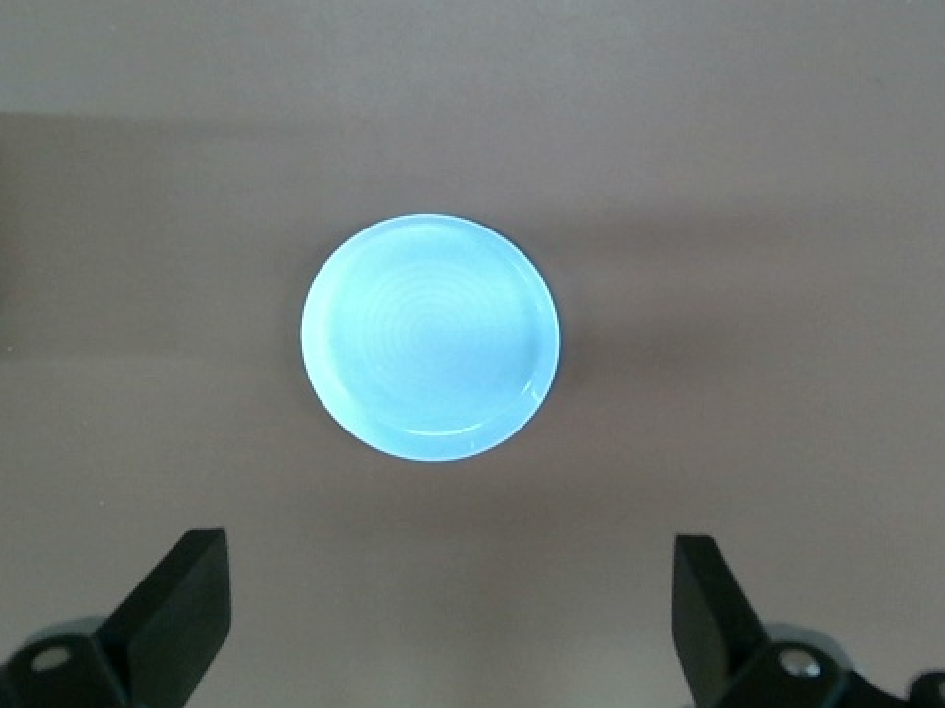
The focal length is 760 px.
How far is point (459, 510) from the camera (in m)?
0.594
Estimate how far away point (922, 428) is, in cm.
57.1
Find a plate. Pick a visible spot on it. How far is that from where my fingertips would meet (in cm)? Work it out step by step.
Where the fingertips would meet: pixel (458, 554), depth ≈ 16.4 cm
Plate: pixel (432, 332), depth ≈ 55.9 cm
Ahead = object depth − fingertip depth = 55.9 − 16.4 = 39.5 cm
Right of the fingertips ≈ -4.6 cm
Down from the fingertips ≈ -1.9 cm
Distance = √(ahead² + right² + down²) = √(39.5² + (-4.6)² + (-1.9)²) = 39.8 cm
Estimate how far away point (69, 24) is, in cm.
51.9
